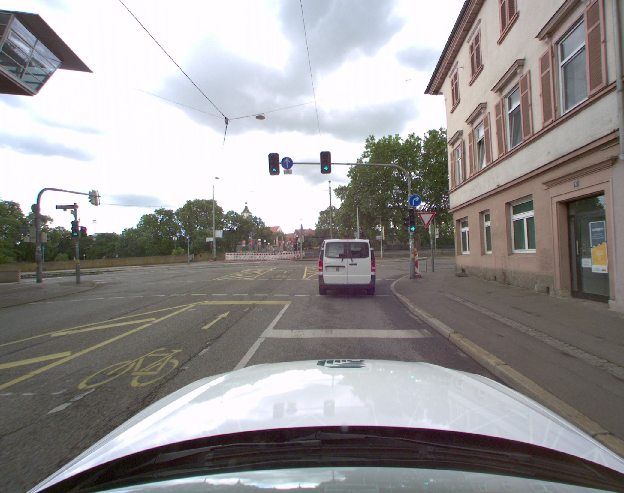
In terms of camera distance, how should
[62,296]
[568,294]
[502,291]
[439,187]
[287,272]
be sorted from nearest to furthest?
[568,294] → [502,291] → [62,296] → [287,272] → [439,187]

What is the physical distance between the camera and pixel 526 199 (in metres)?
8.89

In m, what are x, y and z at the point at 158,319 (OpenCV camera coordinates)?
(-3.28, 1.57, 6.61)

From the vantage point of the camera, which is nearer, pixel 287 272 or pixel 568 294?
pixel 568 294

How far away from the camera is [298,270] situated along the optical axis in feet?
64.0

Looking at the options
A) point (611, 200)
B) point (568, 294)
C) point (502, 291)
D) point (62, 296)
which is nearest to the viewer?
point (611, 200)

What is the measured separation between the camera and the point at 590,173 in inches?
241

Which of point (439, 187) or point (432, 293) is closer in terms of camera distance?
point (432, 293)

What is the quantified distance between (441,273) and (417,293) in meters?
6.80

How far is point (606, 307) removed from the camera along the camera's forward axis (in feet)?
18.8

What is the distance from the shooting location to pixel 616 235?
5530mm

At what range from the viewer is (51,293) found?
1285 centimetres

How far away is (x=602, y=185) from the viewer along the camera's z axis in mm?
5811

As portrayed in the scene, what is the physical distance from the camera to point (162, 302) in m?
8.96

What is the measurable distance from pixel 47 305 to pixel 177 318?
19.0ft

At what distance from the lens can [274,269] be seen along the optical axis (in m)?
21.7

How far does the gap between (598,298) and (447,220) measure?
3953cm

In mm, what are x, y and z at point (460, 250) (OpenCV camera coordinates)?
(7852, 220, 14708)

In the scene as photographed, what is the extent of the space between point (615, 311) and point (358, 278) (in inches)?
231

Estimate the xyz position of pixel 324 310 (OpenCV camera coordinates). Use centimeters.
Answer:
(41, 187, 863)

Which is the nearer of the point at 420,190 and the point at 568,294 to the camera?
the point at 568,294

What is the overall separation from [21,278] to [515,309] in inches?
1050

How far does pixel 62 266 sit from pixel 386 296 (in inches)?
1909
